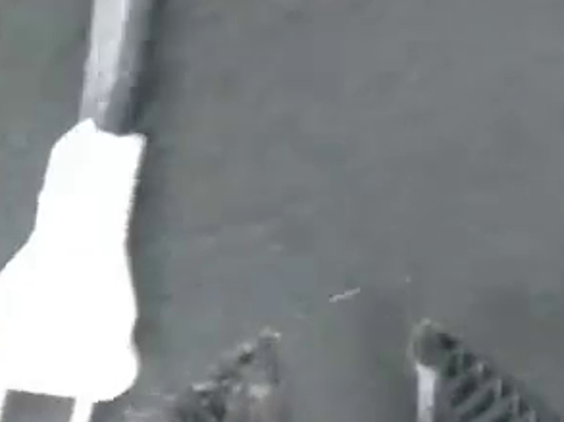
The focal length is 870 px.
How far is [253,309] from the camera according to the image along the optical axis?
5.57 inches

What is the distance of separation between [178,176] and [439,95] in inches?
1.66

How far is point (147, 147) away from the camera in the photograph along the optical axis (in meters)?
0.134

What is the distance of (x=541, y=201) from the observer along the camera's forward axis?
5.52 inches

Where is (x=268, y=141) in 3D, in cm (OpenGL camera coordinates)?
(-0.2, 1.1, -13.5)

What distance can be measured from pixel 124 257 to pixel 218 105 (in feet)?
0.091

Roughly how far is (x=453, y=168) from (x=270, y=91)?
31mm

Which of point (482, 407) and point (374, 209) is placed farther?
point (374, 209)

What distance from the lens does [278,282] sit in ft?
0.462

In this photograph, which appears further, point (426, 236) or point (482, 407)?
point (426, 236)

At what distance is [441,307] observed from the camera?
0.472 feet

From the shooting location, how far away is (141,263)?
0.138 metres

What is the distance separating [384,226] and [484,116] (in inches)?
0.92

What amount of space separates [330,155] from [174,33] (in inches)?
1.15

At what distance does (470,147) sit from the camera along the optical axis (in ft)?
0.450

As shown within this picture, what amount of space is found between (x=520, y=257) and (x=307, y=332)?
0.038 meters

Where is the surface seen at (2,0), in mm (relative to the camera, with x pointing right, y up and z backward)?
(-39, 29, -128)

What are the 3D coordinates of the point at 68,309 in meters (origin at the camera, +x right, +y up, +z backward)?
(-0.033, -0.015, -0.139)

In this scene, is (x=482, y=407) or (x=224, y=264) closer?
(x=482, y=407)

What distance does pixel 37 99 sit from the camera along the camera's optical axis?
0.131 m

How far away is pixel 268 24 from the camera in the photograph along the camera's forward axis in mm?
130
